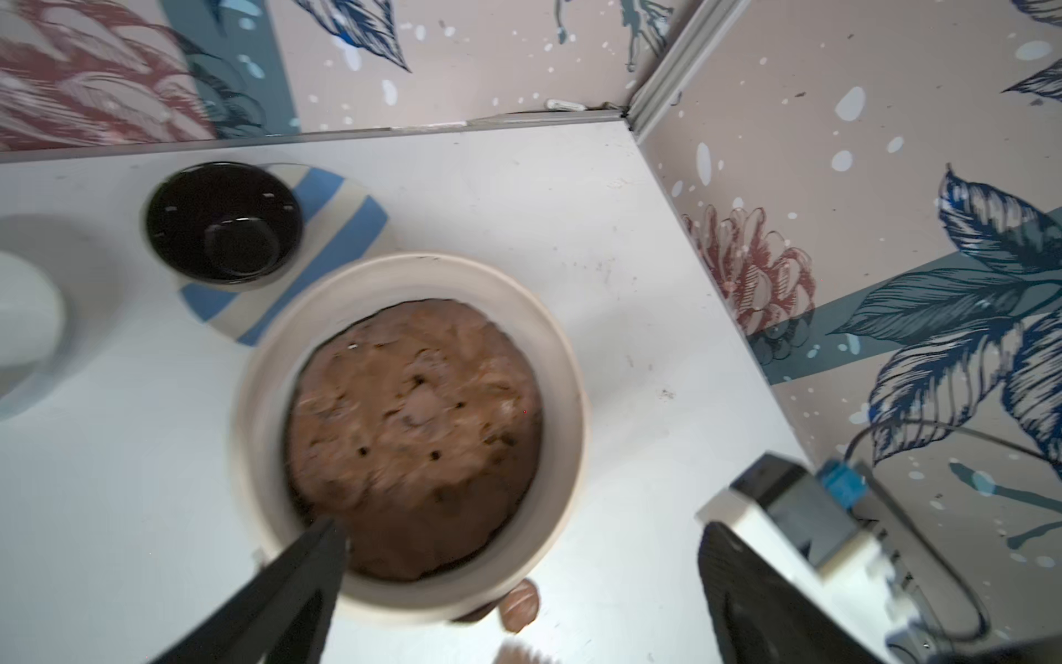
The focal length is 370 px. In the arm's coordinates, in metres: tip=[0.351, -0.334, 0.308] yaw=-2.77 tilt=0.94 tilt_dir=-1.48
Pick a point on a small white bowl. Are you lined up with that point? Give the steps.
Small white bowl: pixel (381, 282)
Where the gripper would land, going straight down: (425, 515)
Offset right in the picture ≈ -0.050 m
Offset up in the picture ≈ 0.138 m
Picture right, in the arm's axes = (cos(yaw), sin(yaw)) = (cos(-2.77), sin(-2.77)) = (-0.932, -0.363)
Picture up, in the arm's axes = (-sin(yaw), cos(yaw)) = (0.363, -0.932)
Move = offset right × picture right + offset up × picture up = -0.050 × (-0.932, -0.363) + 0.138 × (0.363, -0.932) = (0.097, -0.110) m
Goal = tip + move = (0.351, -0.334) + (0.097, -0.110) = (0.448, -0.444) m
Distance to move = √(0.097² + (-0.110)²) = 0.147 m
Lined up (within 0.02 m)? 0.147 ≥ 0.02, so no
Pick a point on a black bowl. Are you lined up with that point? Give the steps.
Black bowl: pixel (223, 219)
Where the gripper would land, going straight down: (425, 515)
Offset right in the picture ≈ -0.198 m
Offset up in the picture ≈ 0.230 m
Picture right, in the arm's axes = (cos(yaw), sin(yaw)) = (cos(-2.77), sin(-2.77)) = (-0.932, -0.363)
Picture up, in the arm's axes = (-sin(yaw), cos(yaw)) = (0.363, -0.932)
Move = offset right × picture right + offset up × picture up = -0.198 × (-0.932, -0.363) + 0.230 × (0.363, -0.932) = (0.268, -0.142) m
Goal = tip + move = (0.351, -0.334) + (0.268, -0.142) = (0.619, -0.476) m
Distance to move = √(0.268² + (-0.142)²) = 0.303 m
Lined up (within 0.02 m)? 0.303 ≥ 0.02, so no
